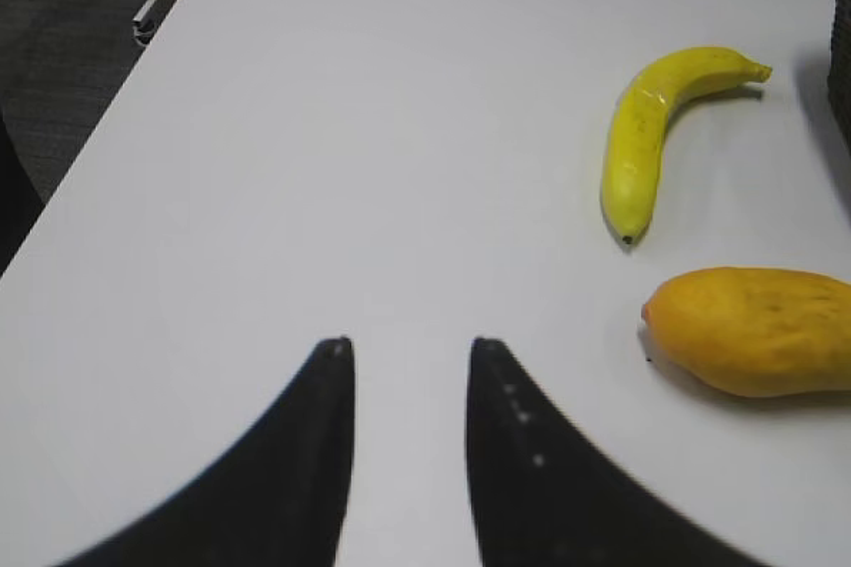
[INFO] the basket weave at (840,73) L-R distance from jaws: Right by 25.8 cm
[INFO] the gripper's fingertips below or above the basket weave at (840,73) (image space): Below
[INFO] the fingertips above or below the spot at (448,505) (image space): Above
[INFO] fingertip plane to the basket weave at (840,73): 31.9 cm
